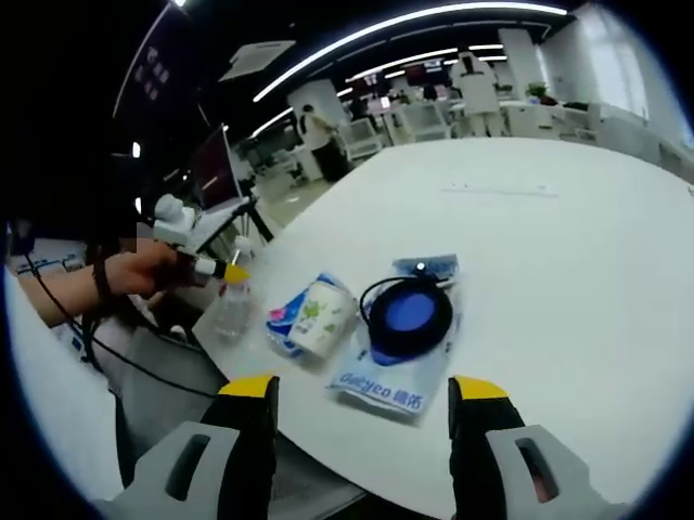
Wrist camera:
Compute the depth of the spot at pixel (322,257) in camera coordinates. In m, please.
Close to 0.47 meters.
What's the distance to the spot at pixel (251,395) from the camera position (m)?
That's 0.08 meters.
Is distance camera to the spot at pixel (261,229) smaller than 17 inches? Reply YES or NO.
NO
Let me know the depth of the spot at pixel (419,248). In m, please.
About 0.38 meters from the camera.
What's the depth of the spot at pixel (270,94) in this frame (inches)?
Approximately 139 inches.
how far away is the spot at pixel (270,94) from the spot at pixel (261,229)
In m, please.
That's roughly 4.74 meters.
